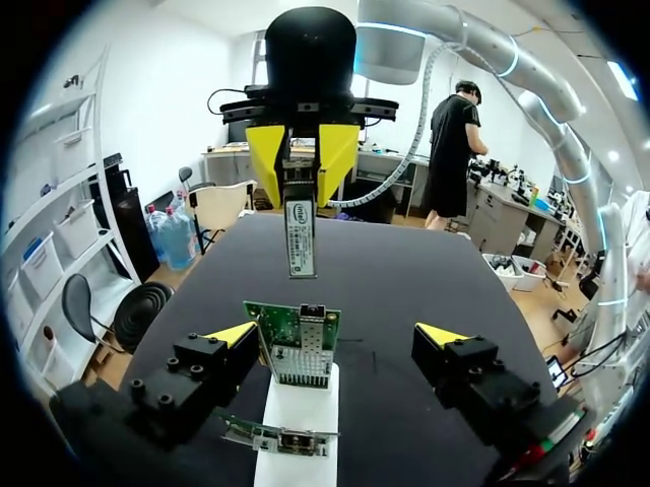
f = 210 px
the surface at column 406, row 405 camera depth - 0.2m
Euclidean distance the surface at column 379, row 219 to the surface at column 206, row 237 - 1.7m
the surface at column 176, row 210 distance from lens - 1.3m
